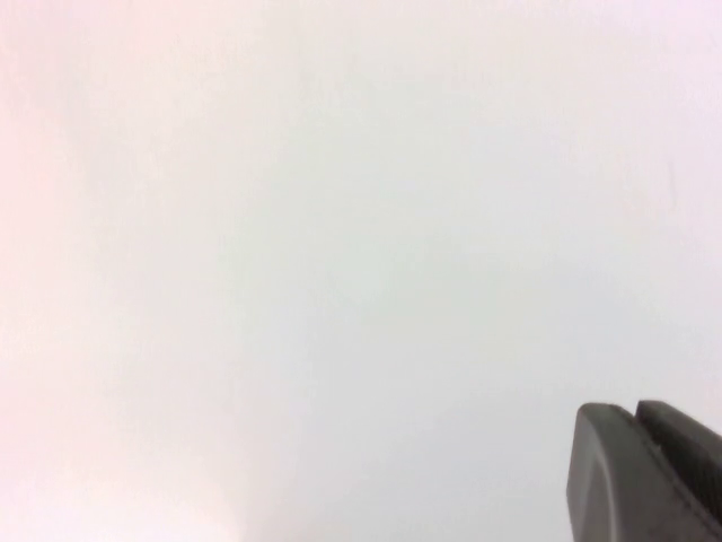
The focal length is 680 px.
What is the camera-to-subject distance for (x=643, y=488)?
0.086 meters

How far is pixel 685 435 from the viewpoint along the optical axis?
4.00 inches

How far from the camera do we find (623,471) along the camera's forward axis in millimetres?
90

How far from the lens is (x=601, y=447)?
3.93 inches

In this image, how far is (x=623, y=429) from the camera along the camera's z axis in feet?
0.332
